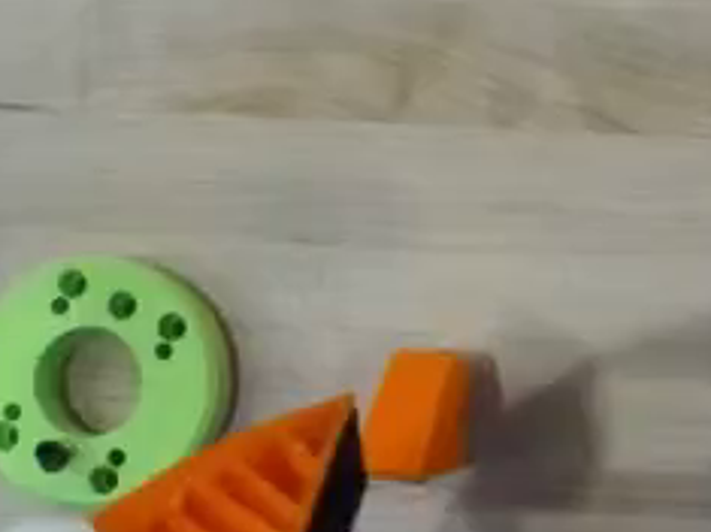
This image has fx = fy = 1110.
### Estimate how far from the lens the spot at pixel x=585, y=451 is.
384 millimeters.

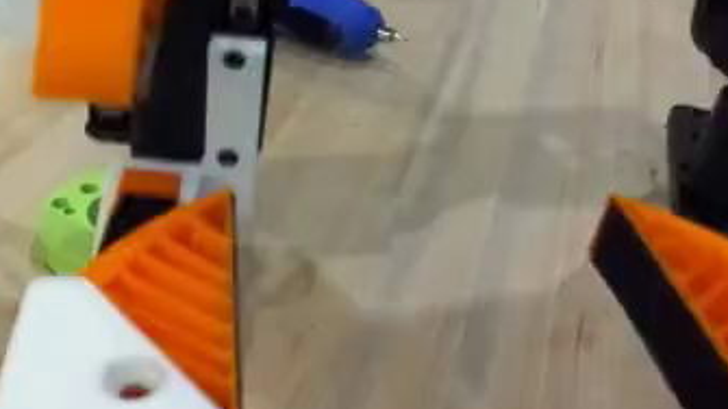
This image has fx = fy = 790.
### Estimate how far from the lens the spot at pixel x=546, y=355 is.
397 millimeters.

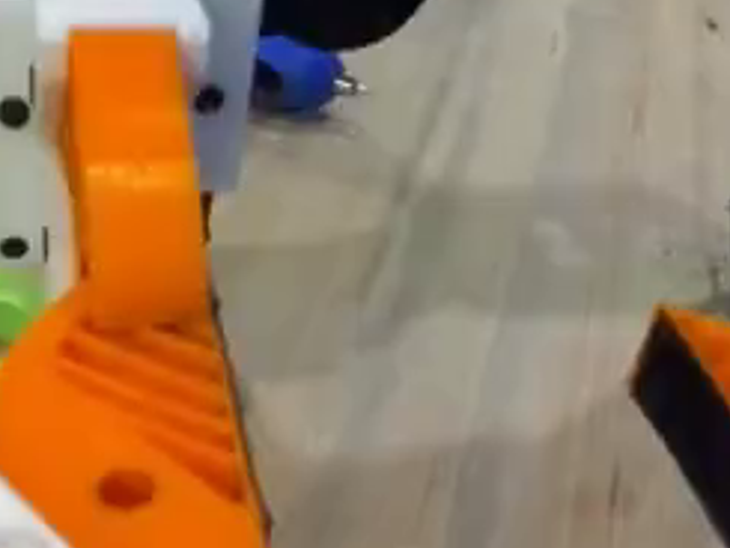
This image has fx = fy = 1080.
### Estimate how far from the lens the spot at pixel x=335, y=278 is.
496 millimeters.

